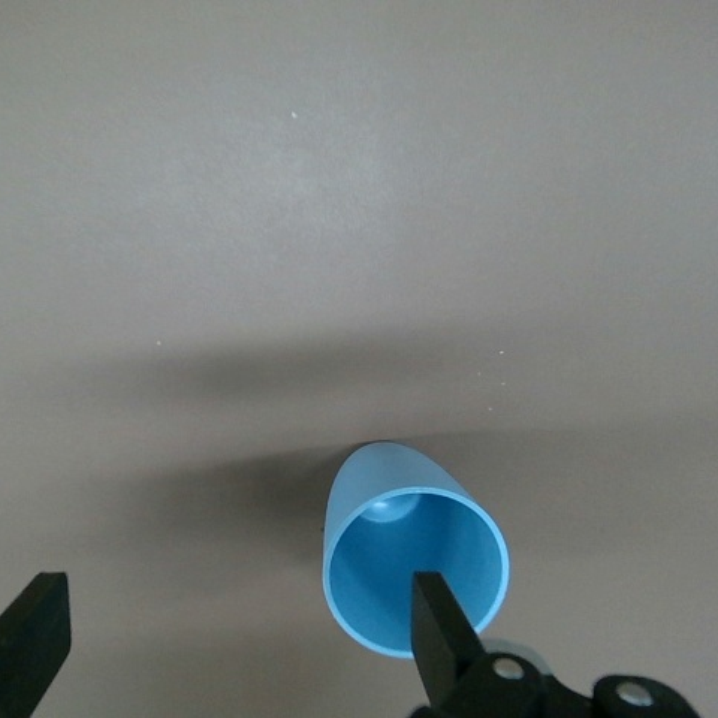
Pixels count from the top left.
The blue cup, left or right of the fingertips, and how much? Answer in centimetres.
Should be 8.5 cm to the right.
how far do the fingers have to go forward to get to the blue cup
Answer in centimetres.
Roughly 18.5 cm.
